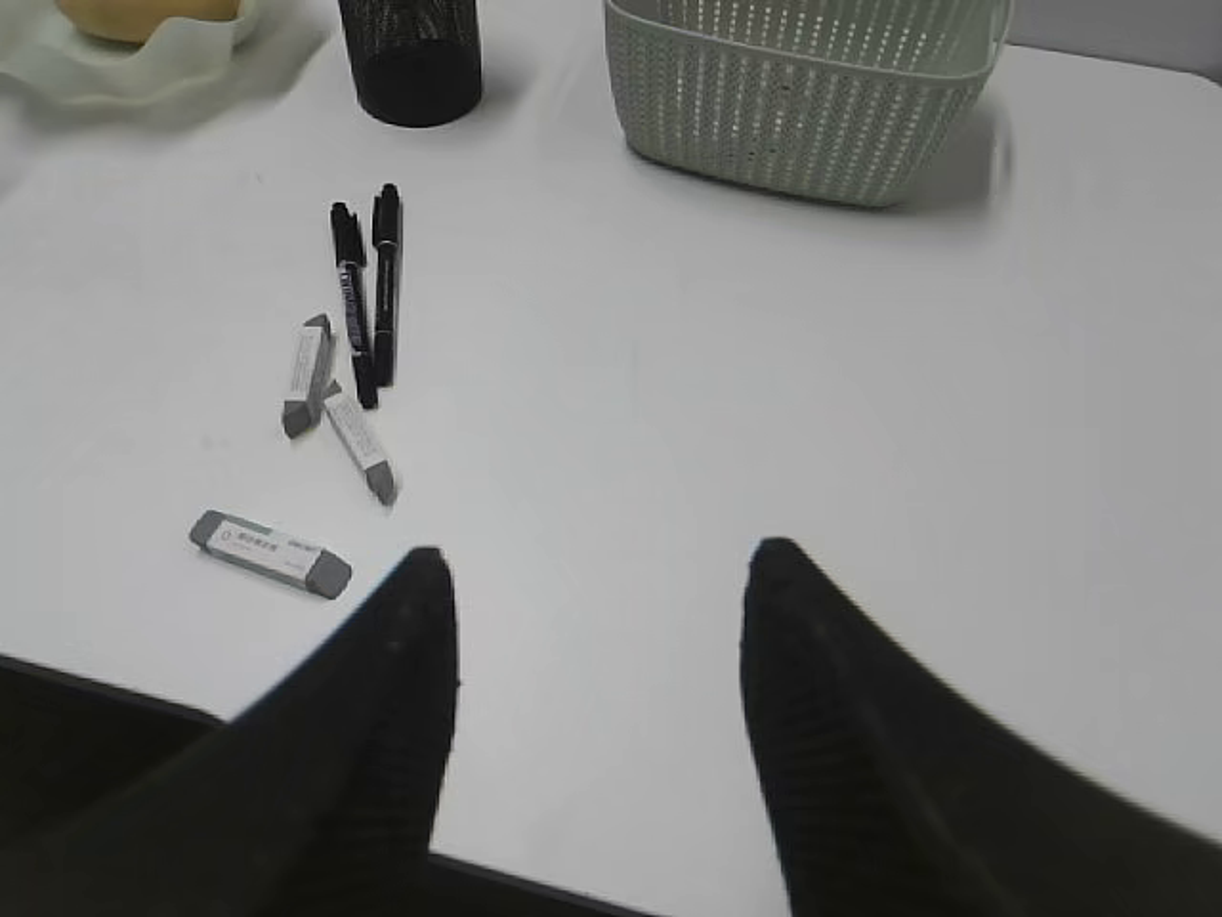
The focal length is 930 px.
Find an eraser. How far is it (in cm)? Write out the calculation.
Location: (243, 543)
Edge pixels: (195, 524), (347, 582)
Span in the image = √((347 - 195)² + (582 - 524)²) = 163 px
Actual span ≈ 6.4 cm
Distance = focal length × actual span / span in the image = 930 × 6.4 / 163 = 36.5 cm
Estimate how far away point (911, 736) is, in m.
0.077
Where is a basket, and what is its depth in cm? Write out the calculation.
Location: (825, 100)
Edge pixels: (615, 103), (972, 103)
Span in the image = 972 - 615 = 357 px
Actual span ≈ 18.0 cm
Distance = focal length × actual span / span in the image = 930 × 18.0 / 357 = 46.9 cm
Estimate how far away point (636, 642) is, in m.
0.356
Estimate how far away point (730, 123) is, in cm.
48.6
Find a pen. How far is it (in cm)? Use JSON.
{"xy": [350, 249], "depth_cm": 46.8}
